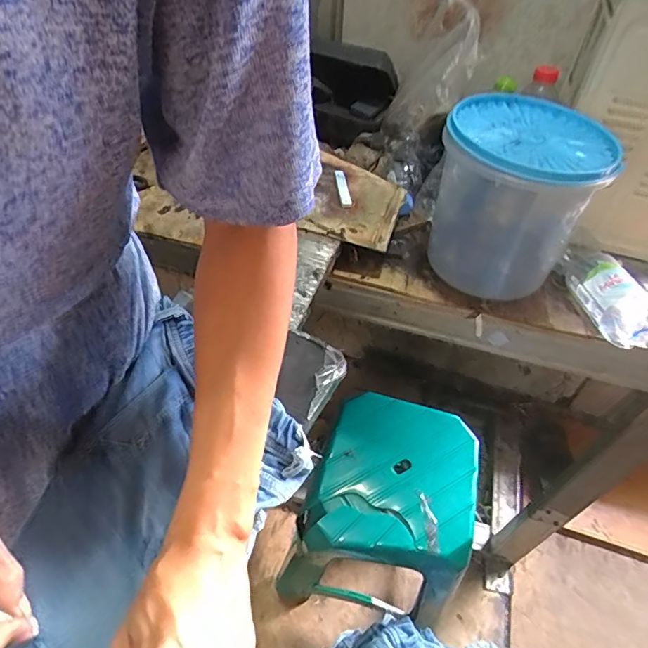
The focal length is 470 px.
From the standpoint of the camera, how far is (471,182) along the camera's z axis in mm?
544

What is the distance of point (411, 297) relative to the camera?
0.64 m

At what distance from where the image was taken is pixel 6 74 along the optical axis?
19.0 cm

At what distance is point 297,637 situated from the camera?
1.07 m

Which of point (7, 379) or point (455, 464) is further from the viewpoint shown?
point (455, 464)

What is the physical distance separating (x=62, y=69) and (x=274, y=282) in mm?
185

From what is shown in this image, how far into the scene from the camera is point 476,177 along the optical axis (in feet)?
1.74

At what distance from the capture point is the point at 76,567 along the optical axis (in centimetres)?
34.9

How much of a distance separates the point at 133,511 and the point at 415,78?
0.80 m

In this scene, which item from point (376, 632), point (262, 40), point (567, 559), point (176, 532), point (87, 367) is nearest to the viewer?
point (262, 40)

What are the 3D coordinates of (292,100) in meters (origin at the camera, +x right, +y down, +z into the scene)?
(-0.018, -0.125, 0.264)

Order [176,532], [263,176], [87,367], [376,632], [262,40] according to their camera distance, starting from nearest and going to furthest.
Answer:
[262,40]
[263,176]
[176,532]
[87,367]
[376,632]

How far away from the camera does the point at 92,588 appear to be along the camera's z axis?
0.34m

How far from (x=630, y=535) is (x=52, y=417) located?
1.42 metres

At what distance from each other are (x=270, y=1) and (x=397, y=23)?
812 millimetres

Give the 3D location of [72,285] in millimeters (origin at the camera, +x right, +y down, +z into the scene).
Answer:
(-170, -26, 319)

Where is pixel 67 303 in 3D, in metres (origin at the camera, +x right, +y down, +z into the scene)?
(-0.178, -0.014, 0.326)

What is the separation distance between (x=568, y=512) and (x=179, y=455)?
34.77 inches

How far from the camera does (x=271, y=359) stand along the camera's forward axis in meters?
0.36

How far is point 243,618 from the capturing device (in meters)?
0.32

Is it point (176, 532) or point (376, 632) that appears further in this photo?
point (376, 632)

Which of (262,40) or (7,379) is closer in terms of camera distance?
(262,40)

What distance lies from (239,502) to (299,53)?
298mm
